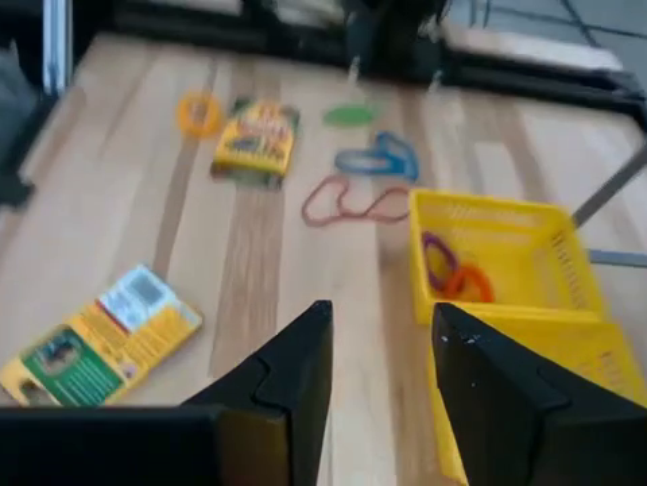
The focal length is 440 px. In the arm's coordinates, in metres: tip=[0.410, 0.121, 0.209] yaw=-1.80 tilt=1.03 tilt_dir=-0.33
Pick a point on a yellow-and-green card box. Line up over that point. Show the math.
Yellow-and-green card box: pixel (104, 348)
Spot straight below the gripper: (299, 482)
Error right in the image ≈ -0.140 m
Error up in the image ≈ 0.073 m
Image right, in the arm's axes = (cos(yaw), sin(yaw)) = (cos(-1.80), sin(-1.80)) = (-0.227, -0.974)
Image up, in the arm's axes = (-sin(yaw), cos(yaw)) = (0.974, -0.227)
Move = error right × image right + error up × image up = -0.140 × (-0.227, -0.974) + 0.073 × (0.974, -0.227) = (0.103, 0.120) m
Goal = tip + move = (0.410, 0.121) + (0.103, 0.120) = (0.513, 0.241) m
Distance to move = √(0.103² + 0.120²) = 0.158 m
Lined up before the move (within 0.02 m)? 0.158 ≥ 0.02, so no
